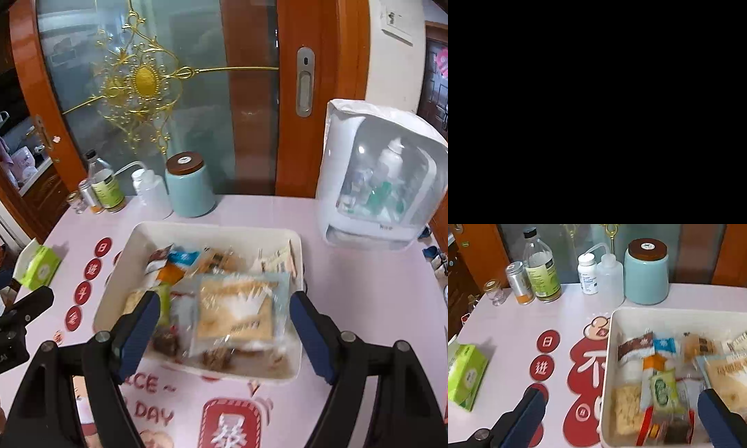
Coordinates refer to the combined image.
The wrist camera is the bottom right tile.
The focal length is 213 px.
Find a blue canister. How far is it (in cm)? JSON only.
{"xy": [646, 271], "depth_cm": 43.5}
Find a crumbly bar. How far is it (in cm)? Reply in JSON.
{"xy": [625, 406], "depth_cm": 32.5}
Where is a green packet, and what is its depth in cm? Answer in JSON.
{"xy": [664, 388], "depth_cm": 31.3}
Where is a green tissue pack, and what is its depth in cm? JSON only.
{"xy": [459, 373], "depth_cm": 32.9}
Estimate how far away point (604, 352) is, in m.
0.432
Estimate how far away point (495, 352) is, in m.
0.438
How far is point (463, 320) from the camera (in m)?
1.228
